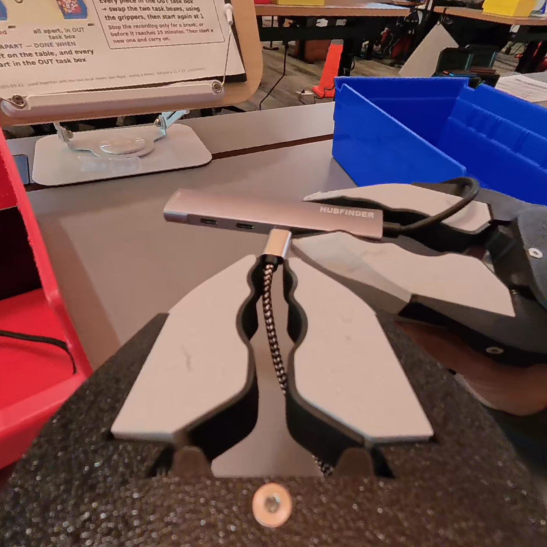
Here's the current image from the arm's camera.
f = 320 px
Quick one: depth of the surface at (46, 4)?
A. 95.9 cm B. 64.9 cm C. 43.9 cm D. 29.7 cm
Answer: D. 29.7 cm
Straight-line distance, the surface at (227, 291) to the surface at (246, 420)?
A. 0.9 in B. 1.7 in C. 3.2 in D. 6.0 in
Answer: B. 1.7 in
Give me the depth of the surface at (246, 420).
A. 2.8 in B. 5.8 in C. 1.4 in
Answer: A. 2.8 in
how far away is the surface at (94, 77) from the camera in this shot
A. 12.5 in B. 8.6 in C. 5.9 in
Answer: A. 12.5 in
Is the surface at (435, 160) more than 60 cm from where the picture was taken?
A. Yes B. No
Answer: B. No
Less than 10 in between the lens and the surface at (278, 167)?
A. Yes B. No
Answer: B. No
